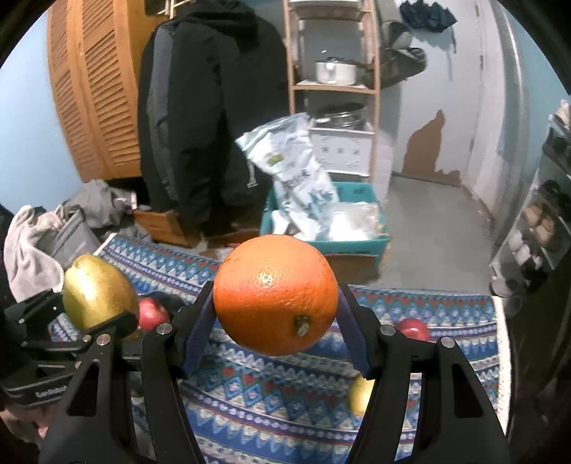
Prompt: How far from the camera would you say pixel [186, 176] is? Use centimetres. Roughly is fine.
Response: Around 60 centimetres.

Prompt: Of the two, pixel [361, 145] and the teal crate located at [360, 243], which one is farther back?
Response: It would be pixel [361, 145].

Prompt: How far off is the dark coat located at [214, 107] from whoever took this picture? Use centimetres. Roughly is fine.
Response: Approximately 52 centimetres.

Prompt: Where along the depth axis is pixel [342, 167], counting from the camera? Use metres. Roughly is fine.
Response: Maybe 0.73 metres.

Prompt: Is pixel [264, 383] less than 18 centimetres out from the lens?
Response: No

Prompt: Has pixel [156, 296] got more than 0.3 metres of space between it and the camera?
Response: Yes

